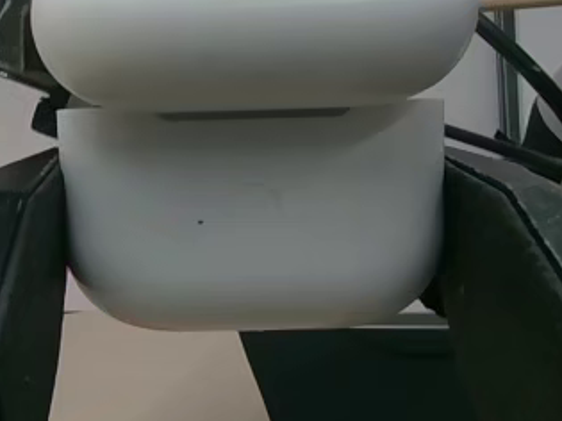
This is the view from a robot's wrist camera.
Is the gap between the camera and the spot at pixel (x=402, y=123) smaller than 40 mm? Answer in JSON.
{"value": false}

What's the distance to the spot at pixel (x=272, y=45) from the camera position? In millimeters, please. Roughly is fine. Answer in JSON.
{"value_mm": 73}

How far away from the viewer does the spot at pixel (x=202, y=40) sit? In millimeters, please. Roughly is fine. Answer in JSON.
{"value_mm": 72}

